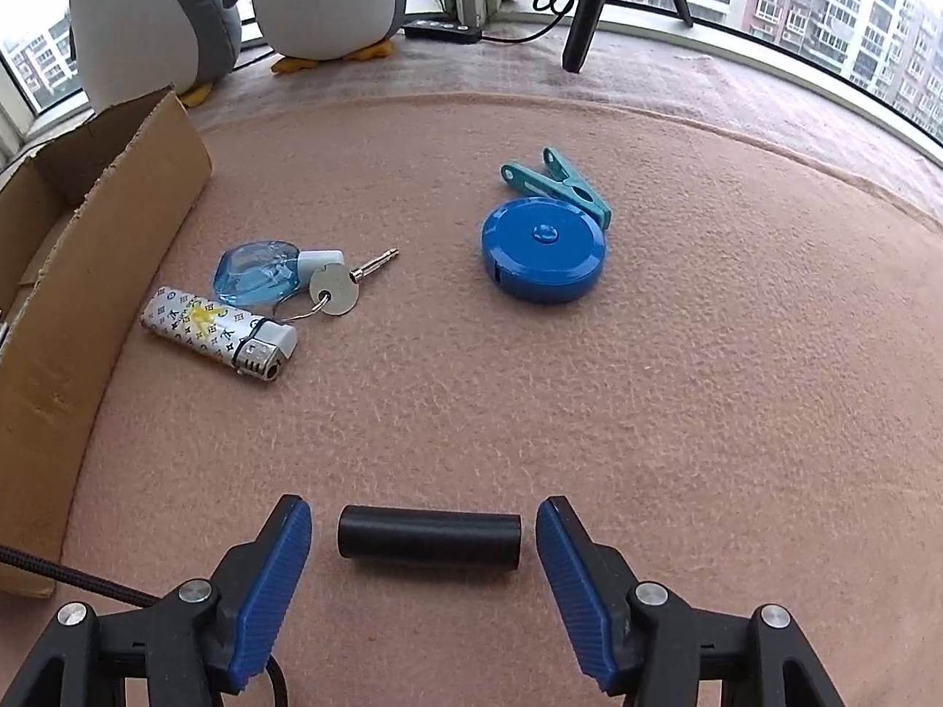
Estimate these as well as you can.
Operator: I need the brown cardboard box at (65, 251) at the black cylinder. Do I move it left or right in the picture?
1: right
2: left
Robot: 1
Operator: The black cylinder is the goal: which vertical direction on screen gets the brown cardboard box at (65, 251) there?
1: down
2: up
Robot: 1
